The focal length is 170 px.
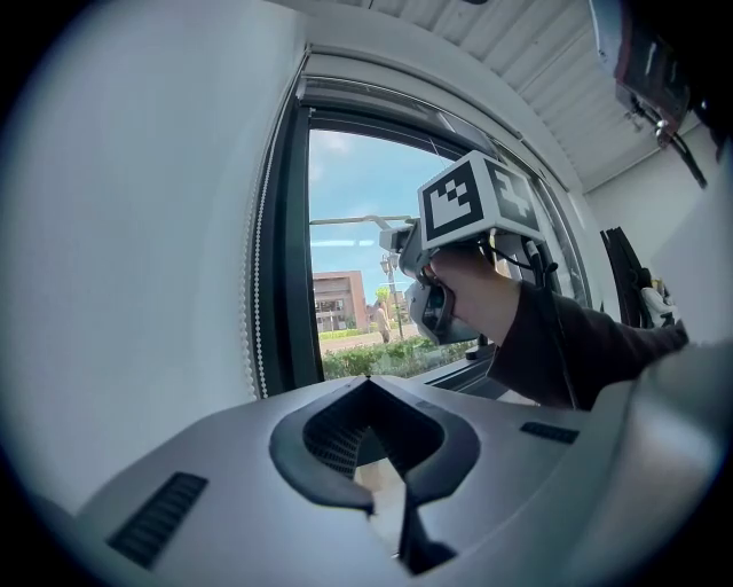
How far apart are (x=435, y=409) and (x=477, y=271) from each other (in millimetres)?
122

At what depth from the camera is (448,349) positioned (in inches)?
15.13

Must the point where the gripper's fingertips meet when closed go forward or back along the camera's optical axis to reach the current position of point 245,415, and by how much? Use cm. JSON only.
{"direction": "back", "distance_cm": 5.4}

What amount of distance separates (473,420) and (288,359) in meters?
0.214

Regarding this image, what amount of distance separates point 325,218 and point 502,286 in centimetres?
36.6

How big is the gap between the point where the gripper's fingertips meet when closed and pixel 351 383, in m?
0.023

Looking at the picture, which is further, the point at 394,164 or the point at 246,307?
the point at 394,164

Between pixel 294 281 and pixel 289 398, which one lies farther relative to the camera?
pixel 294 281

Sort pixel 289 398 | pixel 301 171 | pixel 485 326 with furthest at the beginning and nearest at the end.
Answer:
pixel 301 171, pixel 485 326, pixel 289 398

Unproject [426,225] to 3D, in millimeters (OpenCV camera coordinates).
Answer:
(49, -55, 132)

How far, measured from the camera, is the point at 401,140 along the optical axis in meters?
0.477

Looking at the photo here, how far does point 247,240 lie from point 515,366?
30.8 cm

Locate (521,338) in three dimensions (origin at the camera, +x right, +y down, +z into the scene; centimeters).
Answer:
(13.0, 3.9, 11.4)

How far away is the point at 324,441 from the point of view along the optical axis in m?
0.063

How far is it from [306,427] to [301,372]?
0.174 metres

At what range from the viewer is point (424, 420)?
61mm

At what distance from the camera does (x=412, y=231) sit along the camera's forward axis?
0.159m

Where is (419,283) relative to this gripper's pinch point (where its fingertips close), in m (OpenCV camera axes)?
(0.048, -0.062, 0.068)

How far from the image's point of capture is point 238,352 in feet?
0.471

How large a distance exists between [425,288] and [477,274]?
5.1 cm

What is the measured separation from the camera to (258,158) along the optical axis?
0.636 feet

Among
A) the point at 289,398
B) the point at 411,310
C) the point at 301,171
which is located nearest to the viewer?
the point at 289,398

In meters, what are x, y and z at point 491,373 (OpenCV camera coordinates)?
(0.121, 0.079, 0.137)

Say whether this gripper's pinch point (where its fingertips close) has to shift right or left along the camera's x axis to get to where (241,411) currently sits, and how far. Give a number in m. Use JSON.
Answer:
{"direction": "left", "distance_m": 0.064}

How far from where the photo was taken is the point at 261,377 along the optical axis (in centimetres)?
16.4

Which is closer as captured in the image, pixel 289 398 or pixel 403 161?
pixel 289 398

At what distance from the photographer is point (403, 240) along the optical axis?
7.66 inches
